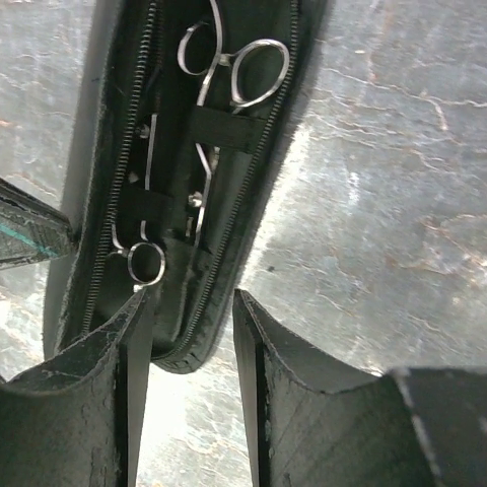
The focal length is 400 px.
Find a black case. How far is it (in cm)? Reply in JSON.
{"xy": [134, 80], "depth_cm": 15.6}
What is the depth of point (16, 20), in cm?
24.6
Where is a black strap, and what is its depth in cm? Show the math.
Position in the image: (213, 127)
Edges: (222, 147), (229, 113)
Apparent size = sqrt((229 - 222)**2 + (147 - 113)**2) = 35 px
Real size ~ 1.5 cm
Distance = focal length * real size / apparent size = 400 * 1.5 / 35 = 17.1 cm
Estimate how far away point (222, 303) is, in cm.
20.2
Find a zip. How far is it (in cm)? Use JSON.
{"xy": [191, 330], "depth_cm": 20.8}
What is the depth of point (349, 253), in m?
0.17
